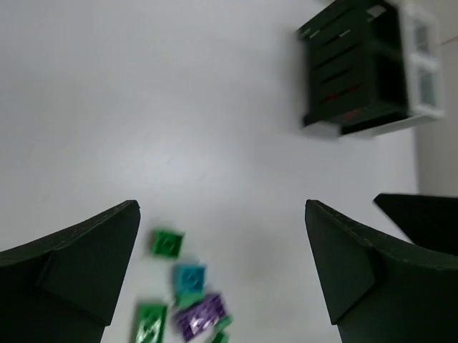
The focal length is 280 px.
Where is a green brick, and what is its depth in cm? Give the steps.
Pixel: (167, 242)
Edge pixels: (153, 241), (180, 246)
Span in pixels = √((180 - 153)² + (246 - 241)²) = 27 px
Real span ≈ 3.3 cm
Distance from the camera = focal length × real span / span in pixels = 280 × 3.3 / 27 = 34.2 cm
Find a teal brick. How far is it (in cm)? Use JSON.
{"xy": [190, 278], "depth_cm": 33.7}
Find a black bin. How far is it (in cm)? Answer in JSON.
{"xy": [351, 71], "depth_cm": 41.1}
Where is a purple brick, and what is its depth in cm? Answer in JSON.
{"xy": [203, 316], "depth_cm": 33.8}
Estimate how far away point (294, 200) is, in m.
0.459
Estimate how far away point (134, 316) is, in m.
0.315
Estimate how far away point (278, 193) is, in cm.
44.4
